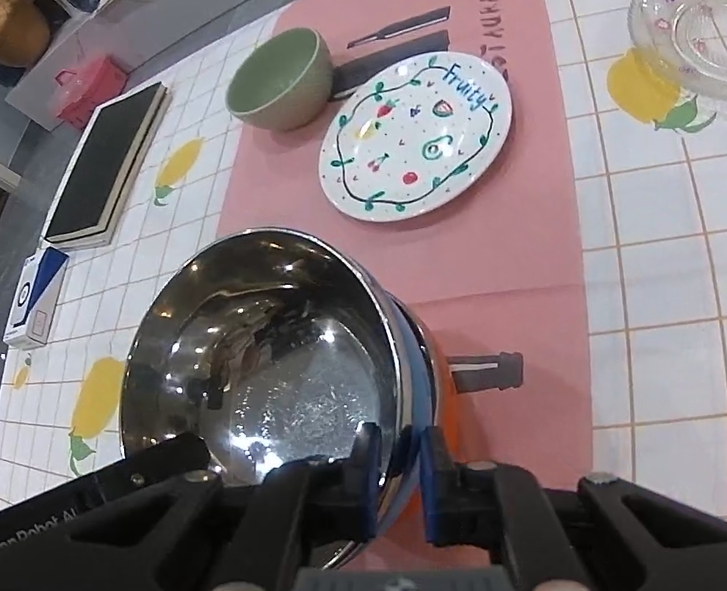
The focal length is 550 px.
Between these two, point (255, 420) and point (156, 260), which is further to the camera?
point (156, 260)

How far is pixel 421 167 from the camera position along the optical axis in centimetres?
36.6

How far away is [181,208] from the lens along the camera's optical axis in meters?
0.518

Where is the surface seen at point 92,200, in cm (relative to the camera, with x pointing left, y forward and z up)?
(32.4, 59.3, 11.3)

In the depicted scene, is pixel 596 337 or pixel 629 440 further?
pixel 596 337

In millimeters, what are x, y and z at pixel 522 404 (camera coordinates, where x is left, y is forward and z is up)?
(-82, 273, -57)

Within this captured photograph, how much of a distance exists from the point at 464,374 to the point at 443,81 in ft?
0.734

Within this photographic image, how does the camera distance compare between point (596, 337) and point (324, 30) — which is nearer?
point (596, 337)

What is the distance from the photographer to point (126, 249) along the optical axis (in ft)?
1.805

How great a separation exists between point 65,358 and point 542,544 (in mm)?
594

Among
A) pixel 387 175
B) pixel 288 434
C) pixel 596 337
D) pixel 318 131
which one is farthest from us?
pixel 318 131

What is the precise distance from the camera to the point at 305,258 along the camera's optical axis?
18.3 cm

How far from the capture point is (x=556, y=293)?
0.287 meters

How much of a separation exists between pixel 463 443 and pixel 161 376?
6.34 inches

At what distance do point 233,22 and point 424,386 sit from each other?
179.9 centimetres

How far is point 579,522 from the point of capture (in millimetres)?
79

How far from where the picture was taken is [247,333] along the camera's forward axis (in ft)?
0.671

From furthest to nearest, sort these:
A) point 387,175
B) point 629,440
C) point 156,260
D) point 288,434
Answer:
1. point 156,260
2. point 387,175
3. point 629,440
4. point 288,434

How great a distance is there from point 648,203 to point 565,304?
76mm

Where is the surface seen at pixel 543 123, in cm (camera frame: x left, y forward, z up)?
(-11.6, 33.3, 11.3)

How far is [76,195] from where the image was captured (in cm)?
62.5

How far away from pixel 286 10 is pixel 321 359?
1.763ft

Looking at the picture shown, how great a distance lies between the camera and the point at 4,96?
2210 mm
